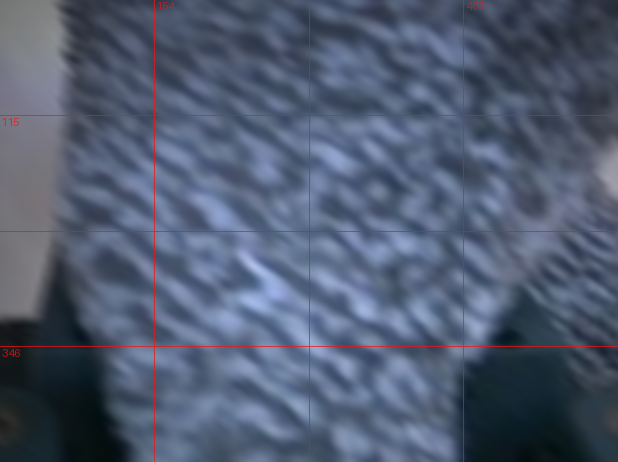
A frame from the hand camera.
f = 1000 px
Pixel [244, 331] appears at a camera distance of 0.072 m.
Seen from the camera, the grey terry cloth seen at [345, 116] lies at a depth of 0.072 m.
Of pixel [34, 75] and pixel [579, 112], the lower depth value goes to pixel [579, 112].
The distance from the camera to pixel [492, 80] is 0.073 m.
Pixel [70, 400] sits 0.077 m from the camera.
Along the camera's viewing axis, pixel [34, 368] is 0.077 m out.
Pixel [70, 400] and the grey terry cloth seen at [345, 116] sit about 0.031 m from each other.
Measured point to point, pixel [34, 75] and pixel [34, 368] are 0.124 m apart.
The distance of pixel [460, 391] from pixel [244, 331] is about 0.018 m.
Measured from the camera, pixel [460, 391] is 0.079 m away.
